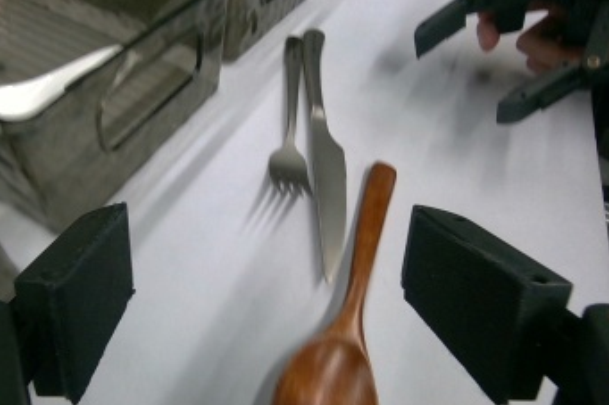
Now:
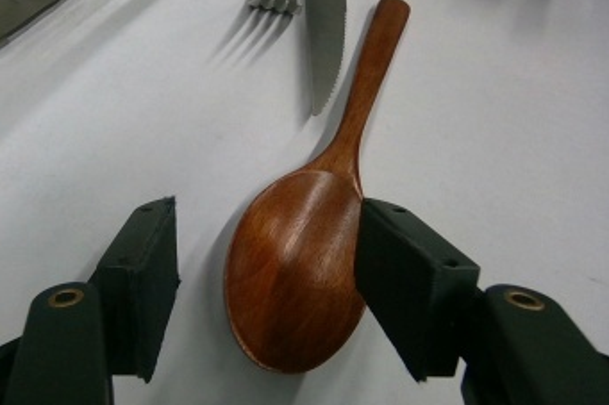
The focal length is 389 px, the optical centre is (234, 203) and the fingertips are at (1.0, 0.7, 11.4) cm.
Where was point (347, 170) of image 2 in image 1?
[354, 334]
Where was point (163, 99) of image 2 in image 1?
[208, 267]
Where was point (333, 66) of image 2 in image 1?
[338, 233]
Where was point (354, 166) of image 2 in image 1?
[359, 330]
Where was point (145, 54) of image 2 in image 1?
[192, 227]
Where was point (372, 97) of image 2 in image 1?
[370, 263]
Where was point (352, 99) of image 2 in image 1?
[355, 265]
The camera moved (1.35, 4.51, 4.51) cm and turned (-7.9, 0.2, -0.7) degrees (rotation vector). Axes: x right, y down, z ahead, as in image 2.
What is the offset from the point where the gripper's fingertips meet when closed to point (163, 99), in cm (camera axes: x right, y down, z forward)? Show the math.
Same point in image 1: (208, 267)
Lens distortion: small
With the camera's turn undone = (208, 267) rotated by (7.9, -0.2, 0.7) degrees = (207, 212)
Shift in y = 212 − 99 = 113 px
Pixels from centre = 212 − 203 = 9 px
Depth = (focal length × move down − pixels from centre × move ahead) ÷ shift = (389 × 4.51 − 9 × 4.51) ÷ 113 = (1754.39 − 40.59) ÷ 113 = 1713.8 ÷ 113 = 15.2 cm
Right of the camera = (x − centre x) × depth ÷ focal length = (163 − 234) × 15.2 ÷ 389 = -2.8 cm
Down from the camera = (y − centre y) × depth ÷ focal length = (99 − 203) × 15.2 ÷ 389 = -4.1 cm
Offset = (right, down, depth) − fingertips = (-2.8, -4.1, 15.2) − (1.0, 0.7, 11.4) = (-3.8, -4.8, 3.8) cm
Would the fingertips close on that exact spot? no
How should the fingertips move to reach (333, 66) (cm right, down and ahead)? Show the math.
Same point in image 1: (338, 233)
Lens distortion: small
With the camera's turn undone = (338, 233) rotated by (7.9, -0.2, 0.7) degrees = (336, 181)
Shift in y = 181 − 66 = 115 px
Pixels from centre = 181 − 203 = -22 px
Depth = (focal length × move down − pixels from centre × move ahead) ÷ shift = (389 × 4.51 − (-22) × 4.51) ÷ 115 = (1754.39 − (-99.22)) ÷ 115 = 1853.61 ÷ 115 = 16.1 cm
Right of the camera = (x − centre x) × depth ÷ focal length = (333 − 234) × 16.1 ÷ 389 = 4.1 cm
Down from the camera = (y − centre y) × depth ÷ focal length = (66 − 203) × 16.1 ÷ 389 = -5.7 cm
Offset = (right, down, depth) − fingertips = (4.1, -5.7, 16.1) − (1.0, 0.7, 11.4) = (3.1, -6.4, 4.7) cm
Would the fingertips close on that exact spot? no
